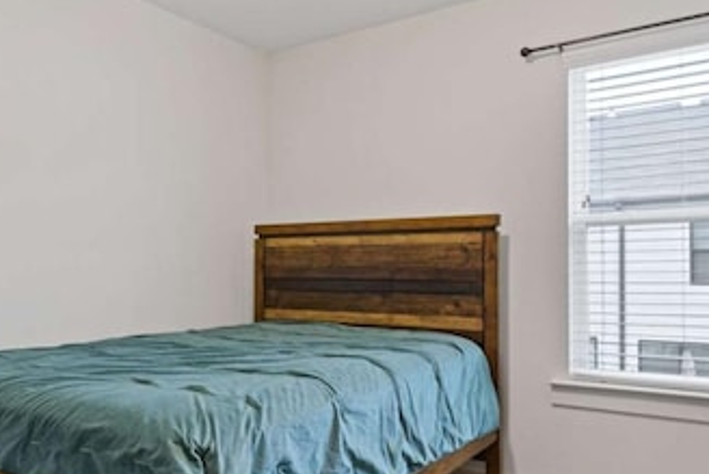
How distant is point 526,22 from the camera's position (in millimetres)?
3058

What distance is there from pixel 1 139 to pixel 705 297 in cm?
282

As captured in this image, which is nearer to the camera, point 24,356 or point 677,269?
point 24,356

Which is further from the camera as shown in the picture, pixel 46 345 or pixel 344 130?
pixel 344 130

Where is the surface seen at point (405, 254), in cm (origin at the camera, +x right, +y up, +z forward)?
(23, -9, 313)

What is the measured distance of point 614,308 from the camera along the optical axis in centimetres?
284

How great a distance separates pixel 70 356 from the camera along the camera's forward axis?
2104 mm

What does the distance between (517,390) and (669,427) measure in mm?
614

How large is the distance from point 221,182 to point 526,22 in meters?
1.73

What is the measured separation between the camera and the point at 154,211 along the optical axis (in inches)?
123

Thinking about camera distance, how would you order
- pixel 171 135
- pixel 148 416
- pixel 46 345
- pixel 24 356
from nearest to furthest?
pixel 148 416, pixel 24 356, pixel 46 345, pixel 171 135

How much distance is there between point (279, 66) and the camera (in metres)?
3.87

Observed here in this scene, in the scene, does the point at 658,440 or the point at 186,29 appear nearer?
the point at 658,440

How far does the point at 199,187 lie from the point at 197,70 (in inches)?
24.2

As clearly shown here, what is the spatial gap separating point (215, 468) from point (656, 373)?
210 cm

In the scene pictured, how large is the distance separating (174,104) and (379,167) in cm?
110

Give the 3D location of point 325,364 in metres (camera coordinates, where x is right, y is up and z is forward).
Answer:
(-0.09, -0.39, 1.97)

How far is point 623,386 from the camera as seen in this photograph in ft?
8.99

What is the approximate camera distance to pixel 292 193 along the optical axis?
3.76m

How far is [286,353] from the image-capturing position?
2200mm

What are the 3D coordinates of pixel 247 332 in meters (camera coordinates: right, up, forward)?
(-0.50, -0.44, 2.95)

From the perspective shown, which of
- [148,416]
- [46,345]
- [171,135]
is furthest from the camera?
[171,135]

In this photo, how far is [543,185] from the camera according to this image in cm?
297
